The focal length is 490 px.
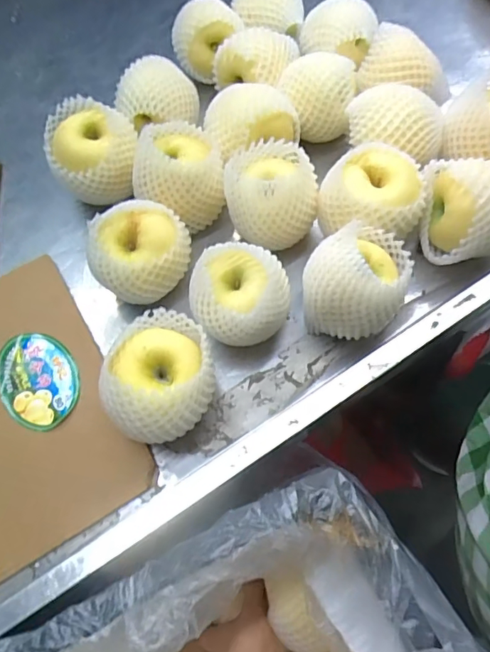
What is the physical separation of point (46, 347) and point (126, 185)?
184mm

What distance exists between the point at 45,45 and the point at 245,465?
2.123 ft

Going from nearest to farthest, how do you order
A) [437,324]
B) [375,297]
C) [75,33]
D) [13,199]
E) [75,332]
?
1. [375,297]
2. [437,324]
3. [75,332]
4. [13,199]
5. [75,33]

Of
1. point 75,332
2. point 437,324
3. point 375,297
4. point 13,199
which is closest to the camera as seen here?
point 375,297

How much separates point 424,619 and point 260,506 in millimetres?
125

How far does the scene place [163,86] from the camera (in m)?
0.519

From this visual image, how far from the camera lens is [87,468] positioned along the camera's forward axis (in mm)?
417

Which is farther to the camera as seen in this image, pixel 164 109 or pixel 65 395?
pixel 164 109

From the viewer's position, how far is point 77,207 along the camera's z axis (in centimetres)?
54.9

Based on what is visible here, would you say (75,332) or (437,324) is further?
(75,332)

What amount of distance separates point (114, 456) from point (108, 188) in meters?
0.267

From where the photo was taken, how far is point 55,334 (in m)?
0.479

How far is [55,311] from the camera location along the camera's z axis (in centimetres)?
49.2

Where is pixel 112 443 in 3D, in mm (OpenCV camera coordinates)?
(-113, 100, 422)

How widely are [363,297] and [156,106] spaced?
30.4 cm

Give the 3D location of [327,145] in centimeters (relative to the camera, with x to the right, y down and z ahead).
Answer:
(9.4, -20.7, 56.5)

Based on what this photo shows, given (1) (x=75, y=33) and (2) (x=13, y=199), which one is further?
(1) (x=75, y=33)

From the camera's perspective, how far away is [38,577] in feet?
1.216

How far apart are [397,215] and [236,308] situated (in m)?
0.166

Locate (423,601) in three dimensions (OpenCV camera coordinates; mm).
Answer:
(119, 183, 328)

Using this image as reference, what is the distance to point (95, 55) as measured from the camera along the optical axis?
67.3cm

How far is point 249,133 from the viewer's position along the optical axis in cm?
48.3

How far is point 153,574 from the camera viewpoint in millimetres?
343
